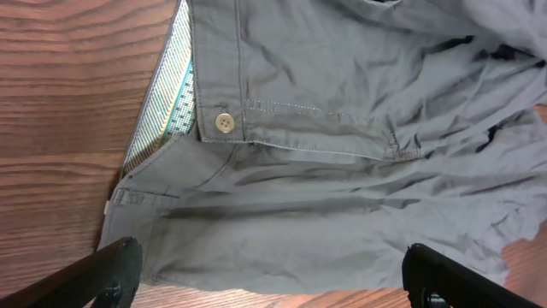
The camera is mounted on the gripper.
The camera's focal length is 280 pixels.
range to the grey garment located at column 361, row 167 from gripper tips (cm) = 20.4
sideways offset of the little white button from fingertips (cm; count left as positive) = 4.0
the little white button along-axis distance ahead of gripper (cm) = 14.1
